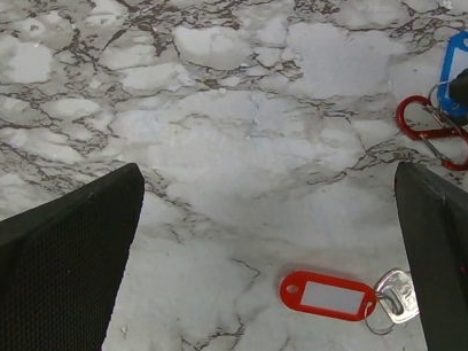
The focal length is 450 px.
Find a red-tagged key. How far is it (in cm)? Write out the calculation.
Location: (307, 291)
Edges: (281, 286), (376, 305)
Size in pixels = sqrt((376 - 281)^2 + (305 - 286)^2) = 97 px
Physical size: about 4.9 cm
Distance = focal length * physical size / size in pixels = 450 * 4.9 / 97 = 22.7 cm
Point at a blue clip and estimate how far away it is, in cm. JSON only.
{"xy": [466, 41], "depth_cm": 25.3}
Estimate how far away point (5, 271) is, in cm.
7.6
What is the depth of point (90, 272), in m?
0.107
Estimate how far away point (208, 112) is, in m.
0.230
